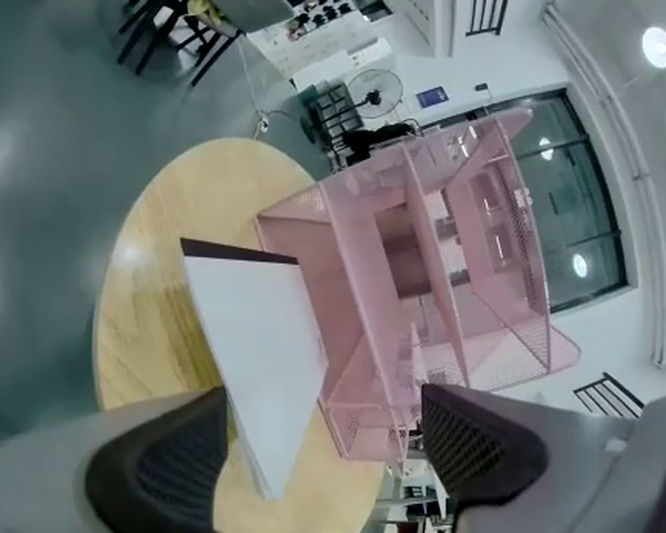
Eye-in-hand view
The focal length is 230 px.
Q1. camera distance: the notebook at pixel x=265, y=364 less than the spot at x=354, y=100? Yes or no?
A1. yes

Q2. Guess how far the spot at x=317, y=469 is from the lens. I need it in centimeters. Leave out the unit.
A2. 19.5

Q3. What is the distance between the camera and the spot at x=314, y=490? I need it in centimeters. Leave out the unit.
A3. 17.8

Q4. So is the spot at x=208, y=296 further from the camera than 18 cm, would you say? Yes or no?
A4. no

